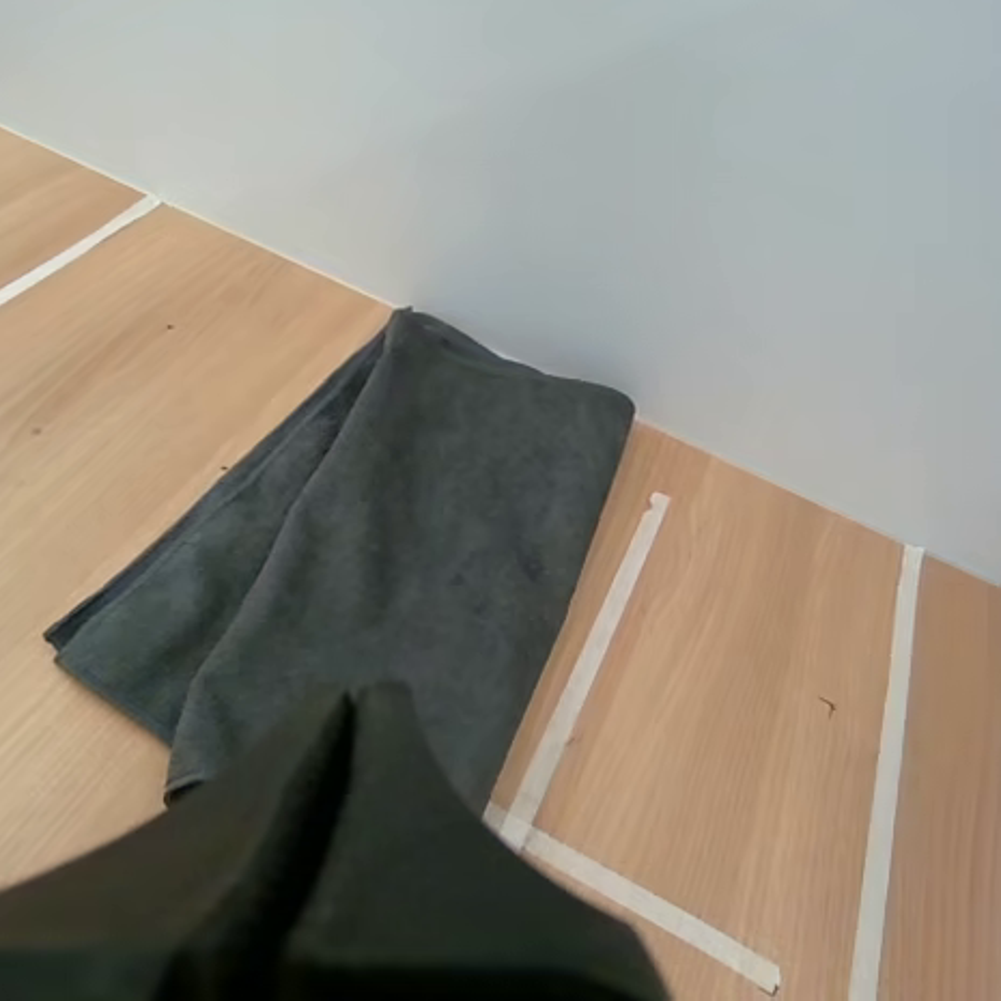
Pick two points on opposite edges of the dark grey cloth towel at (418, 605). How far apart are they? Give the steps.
Real span ~ 20.9 cm
Edges: (189, 512), (546, 657)
Apparent span = sqrt((546 - 189)**2 + (657 - 512)**2) = 385 px
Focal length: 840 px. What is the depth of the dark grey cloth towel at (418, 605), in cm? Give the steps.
Distance = focal length * real span / apparent span = 840 * 20.9 / 385 = 45.6 cm
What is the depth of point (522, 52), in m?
0.458
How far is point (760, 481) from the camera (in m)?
0.564
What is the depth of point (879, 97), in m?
0.396
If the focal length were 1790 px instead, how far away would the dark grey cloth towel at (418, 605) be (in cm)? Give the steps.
Distance = focal length * real span / apparent span = 1790 * 20.9 / 385 = 97.2 cm
